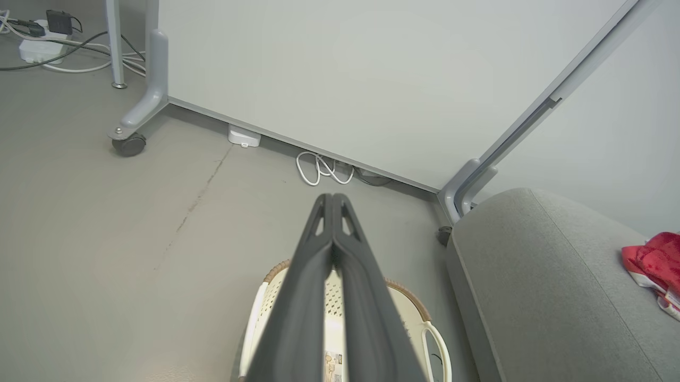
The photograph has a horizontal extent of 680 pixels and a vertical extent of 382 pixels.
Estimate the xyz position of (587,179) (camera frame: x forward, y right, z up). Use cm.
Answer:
(89.5, 88.3, 1.4)

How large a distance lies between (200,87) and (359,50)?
425 mm

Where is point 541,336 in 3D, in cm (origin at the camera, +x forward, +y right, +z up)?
(41.7, 33.6, -25.6)

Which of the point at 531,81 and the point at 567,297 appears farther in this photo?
the point at 531,81

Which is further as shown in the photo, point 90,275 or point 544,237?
point 544,237

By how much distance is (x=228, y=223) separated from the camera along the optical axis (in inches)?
23.17

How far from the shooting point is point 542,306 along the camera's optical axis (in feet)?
1.426

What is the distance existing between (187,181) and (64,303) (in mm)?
317

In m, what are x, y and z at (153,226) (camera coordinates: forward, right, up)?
(0.515, -0.377, -0.087)

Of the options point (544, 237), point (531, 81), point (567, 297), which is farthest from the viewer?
point (531, 81)

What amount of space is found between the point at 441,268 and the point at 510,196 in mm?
293

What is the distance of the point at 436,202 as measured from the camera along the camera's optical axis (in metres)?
1.014

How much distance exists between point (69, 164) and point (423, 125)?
86.4 cm

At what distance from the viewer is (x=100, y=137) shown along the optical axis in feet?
1.986

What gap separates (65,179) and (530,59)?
3.586 ft

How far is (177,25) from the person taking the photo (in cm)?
58.1

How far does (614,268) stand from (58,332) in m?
0.881

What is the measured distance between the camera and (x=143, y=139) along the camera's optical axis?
0.606m

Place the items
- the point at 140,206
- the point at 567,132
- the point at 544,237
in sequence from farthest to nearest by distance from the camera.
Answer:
the point at 567,132, the point at 140,206, the point at 544,237

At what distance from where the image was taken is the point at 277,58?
0.633 m

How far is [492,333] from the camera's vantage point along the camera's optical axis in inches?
19.64

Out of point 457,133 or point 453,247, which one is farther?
point 457,133

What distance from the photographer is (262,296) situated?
34.1cm
